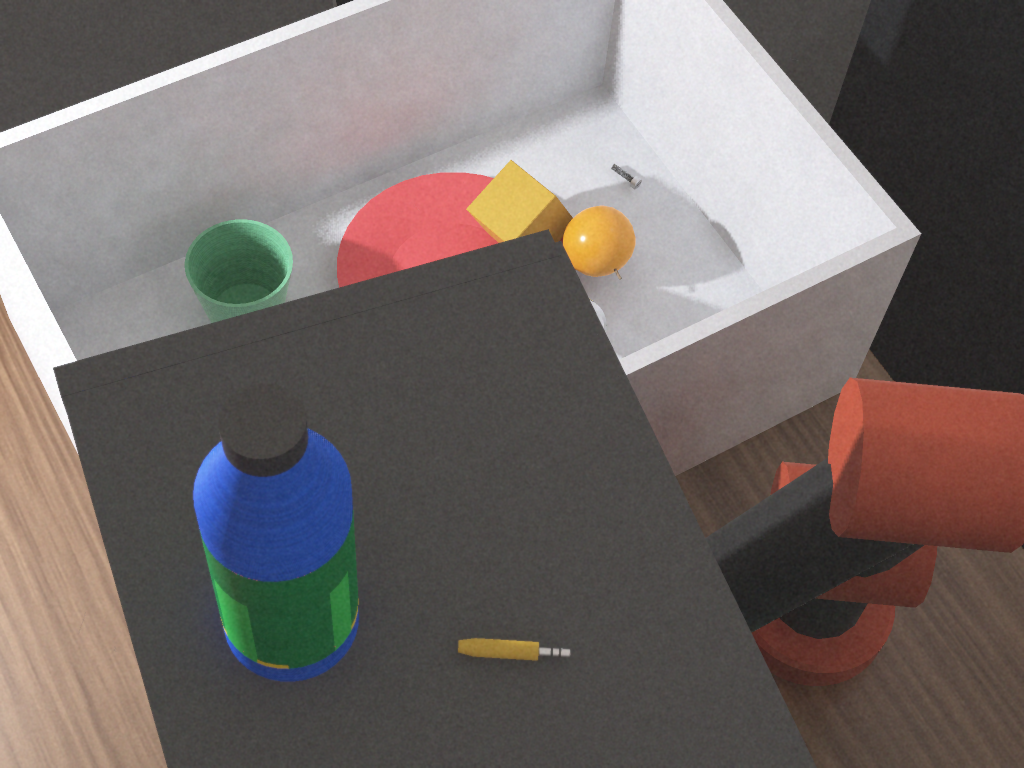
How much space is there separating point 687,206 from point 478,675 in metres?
0.86

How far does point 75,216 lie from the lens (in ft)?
4.31

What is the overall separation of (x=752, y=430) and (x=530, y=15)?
0.41 metres

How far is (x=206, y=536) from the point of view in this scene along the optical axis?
59.9 cm

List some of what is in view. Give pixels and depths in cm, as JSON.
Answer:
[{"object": "bottle", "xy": [279, 536], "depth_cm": 58.5}, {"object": "bolt", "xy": [627, 176], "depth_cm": 149.6}]

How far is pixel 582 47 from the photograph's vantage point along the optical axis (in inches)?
58.97

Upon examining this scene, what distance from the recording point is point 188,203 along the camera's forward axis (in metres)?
1.38

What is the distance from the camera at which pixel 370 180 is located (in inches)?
58.53

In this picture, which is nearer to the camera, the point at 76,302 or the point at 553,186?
the point at 76,302

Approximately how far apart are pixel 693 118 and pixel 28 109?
1.21m

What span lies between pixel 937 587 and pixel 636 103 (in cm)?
52.0

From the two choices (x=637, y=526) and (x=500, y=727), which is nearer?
(x=500, y=727)

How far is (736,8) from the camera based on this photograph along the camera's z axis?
8.094 feet

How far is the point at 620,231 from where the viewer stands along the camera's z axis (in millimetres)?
1383

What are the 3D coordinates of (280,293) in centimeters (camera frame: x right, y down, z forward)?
(-18.9, -7.4, 133.7)

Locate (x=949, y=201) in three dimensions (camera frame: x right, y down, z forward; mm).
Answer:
(490, -204, 1835)

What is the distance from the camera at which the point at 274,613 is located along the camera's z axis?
0.63 m

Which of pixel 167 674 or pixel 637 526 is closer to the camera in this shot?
pixel 167 674
